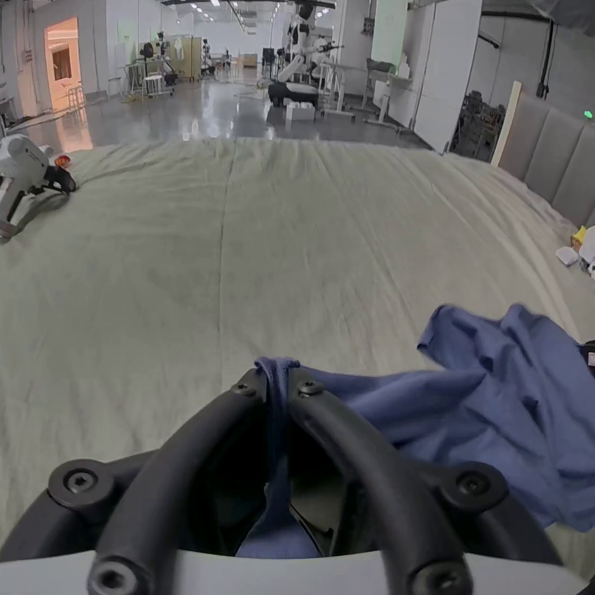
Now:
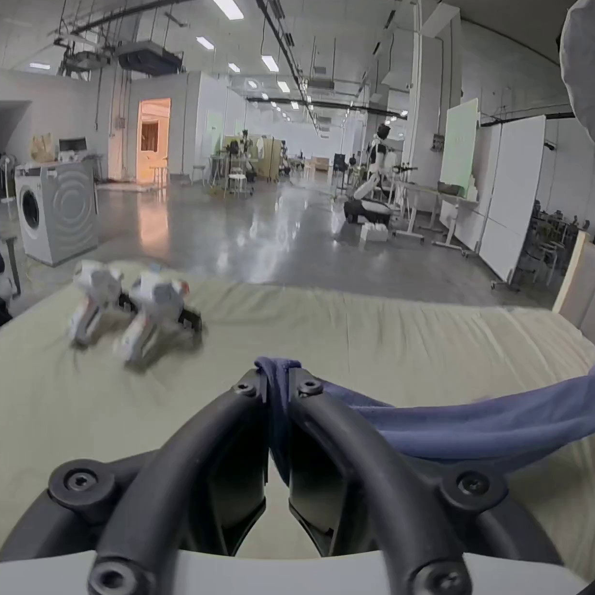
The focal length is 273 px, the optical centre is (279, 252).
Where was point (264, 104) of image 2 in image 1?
[182, 6]
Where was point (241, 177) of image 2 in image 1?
[158, 78]
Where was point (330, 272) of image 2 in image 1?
hidden
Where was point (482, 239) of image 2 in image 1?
[416, 115]
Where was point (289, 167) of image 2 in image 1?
[213, 66]
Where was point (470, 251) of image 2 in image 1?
[404, 128]
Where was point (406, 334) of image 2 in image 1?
[306, 161]
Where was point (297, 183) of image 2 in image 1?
[223, 80]
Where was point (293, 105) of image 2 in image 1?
[214, 2]
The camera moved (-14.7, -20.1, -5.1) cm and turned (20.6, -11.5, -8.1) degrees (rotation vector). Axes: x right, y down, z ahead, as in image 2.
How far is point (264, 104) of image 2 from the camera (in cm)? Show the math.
In image 1: (182, 6)
Lens distortion: too large to triangulate
Depth by eye ≈ 655.1 cm
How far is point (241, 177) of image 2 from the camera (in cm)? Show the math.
In image 1: (158, 78)
Lens distortion: too large to triangulate
Depth by eye ≈ 516.9 cm
